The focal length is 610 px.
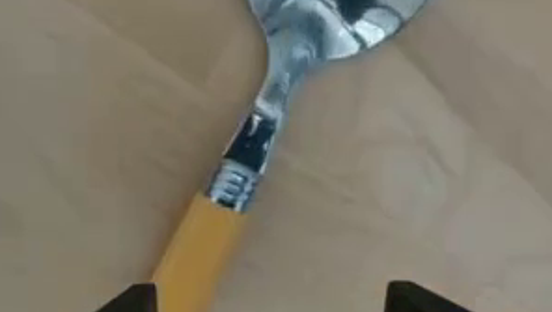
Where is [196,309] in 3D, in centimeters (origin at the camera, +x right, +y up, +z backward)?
(-2.0, -3.8, -14.6)

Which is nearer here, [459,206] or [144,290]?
[144,290]

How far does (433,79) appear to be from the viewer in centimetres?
15.5

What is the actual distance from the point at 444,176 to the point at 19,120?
0.351ft

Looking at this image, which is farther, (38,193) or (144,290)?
(38,193)

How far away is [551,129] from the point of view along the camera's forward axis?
0.544 feet

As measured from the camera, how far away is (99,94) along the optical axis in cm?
13.8

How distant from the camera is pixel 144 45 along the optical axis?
13.8 centimetres

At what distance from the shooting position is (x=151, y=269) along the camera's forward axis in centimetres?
14.9

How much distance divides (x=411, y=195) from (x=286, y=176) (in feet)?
0.111

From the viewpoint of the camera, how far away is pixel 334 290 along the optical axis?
6.37 inches

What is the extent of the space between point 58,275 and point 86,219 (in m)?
0.016

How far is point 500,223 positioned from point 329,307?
0.051 metres

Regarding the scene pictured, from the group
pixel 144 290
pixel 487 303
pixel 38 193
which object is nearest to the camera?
pixel 144 290

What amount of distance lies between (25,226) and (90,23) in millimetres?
51

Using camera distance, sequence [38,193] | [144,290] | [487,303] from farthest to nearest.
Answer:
[487,303] > [38,193] > [144,290]

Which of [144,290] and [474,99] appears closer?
[144,290]

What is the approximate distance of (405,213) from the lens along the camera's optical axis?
162 mm

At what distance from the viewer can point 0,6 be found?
0.129 m

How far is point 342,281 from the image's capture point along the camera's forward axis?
16.1cm

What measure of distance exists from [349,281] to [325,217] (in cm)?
2.0

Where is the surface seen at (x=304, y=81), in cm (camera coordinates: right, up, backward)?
(0.6, 1.8, -14.8)

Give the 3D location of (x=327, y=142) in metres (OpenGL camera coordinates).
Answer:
(0.012, 0.003, -0.152)
